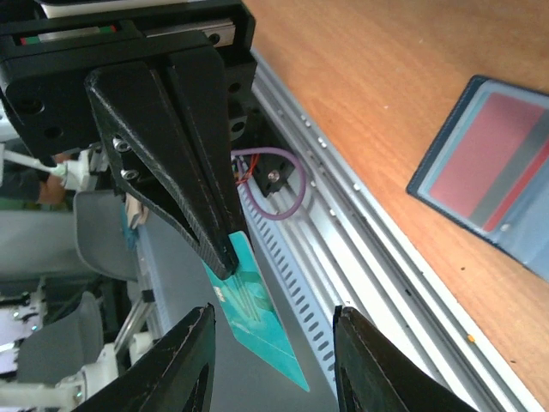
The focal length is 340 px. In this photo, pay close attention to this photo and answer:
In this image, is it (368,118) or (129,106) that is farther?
(368,118)

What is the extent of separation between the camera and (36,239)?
7.565 feet

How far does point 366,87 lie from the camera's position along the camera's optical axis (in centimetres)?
33.3

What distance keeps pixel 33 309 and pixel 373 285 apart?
119.14 inches

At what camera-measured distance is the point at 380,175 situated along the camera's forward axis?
1.042 ft

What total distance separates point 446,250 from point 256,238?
249 millimetres

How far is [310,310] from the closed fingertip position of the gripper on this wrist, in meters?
0.297

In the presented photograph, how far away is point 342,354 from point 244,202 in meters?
0.399

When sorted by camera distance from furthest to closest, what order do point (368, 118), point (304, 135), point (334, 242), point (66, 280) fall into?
point (66, 280) → point (304, 135) → point (334, 242) → point (368, 118)

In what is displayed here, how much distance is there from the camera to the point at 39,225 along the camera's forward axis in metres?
2.261

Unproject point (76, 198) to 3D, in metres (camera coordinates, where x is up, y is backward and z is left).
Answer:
(0.013, -0.936, 0.546)

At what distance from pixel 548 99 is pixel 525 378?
0.602 ft

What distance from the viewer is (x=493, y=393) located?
0.239 metres

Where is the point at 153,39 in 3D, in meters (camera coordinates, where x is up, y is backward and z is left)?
(0.058, -0.118, 0.042)

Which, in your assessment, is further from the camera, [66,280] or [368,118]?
[66,280]

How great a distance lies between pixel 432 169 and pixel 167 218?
218 millimetres

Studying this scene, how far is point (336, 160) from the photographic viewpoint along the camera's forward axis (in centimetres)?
36.2

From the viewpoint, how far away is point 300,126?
1.340 feet

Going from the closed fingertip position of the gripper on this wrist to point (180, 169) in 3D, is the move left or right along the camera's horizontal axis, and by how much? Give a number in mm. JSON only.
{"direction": "left", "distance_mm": 31}

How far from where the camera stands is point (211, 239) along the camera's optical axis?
0.114m

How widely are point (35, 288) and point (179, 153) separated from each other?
3102 mm

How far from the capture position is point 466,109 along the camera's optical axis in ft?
0.827

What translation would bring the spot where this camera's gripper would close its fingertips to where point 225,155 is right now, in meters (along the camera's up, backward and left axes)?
(0.051, -0.024, 0.017)

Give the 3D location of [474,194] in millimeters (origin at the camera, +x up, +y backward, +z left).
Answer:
(7, -242, -147)

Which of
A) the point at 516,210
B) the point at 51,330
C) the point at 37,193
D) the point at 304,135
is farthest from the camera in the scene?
the point at 51,330

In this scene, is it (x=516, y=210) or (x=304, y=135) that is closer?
(x=516, y=210)

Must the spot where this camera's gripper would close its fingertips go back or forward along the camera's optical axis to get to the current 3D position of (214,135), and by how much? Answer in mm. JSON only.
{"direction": "forward", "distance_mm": 24}
